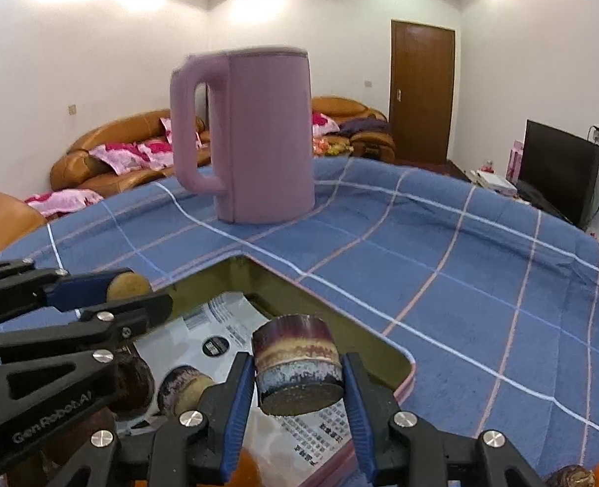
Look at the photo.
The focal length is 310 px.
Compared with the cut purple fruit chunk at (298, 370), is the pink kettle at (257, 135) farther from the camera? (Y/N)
Y.
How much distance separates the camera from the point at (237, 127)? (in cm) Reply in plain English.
Approximately 31.8 cm.
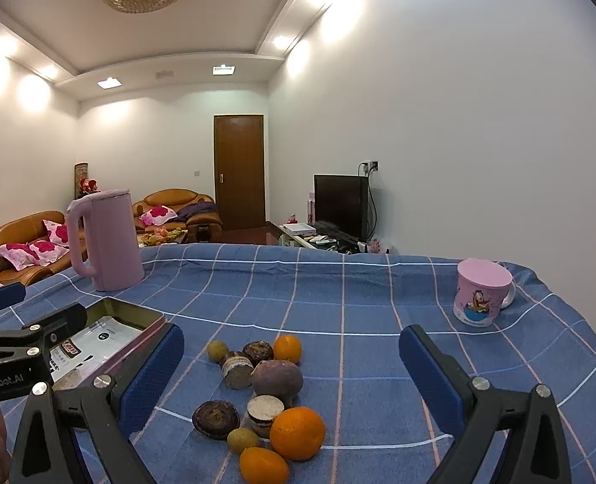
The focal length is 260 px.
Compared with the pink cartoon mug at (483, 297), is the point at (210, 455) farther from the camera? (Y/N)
N.
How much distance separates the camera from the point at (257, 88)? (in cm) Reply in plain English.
Approximately 415.5 cm.
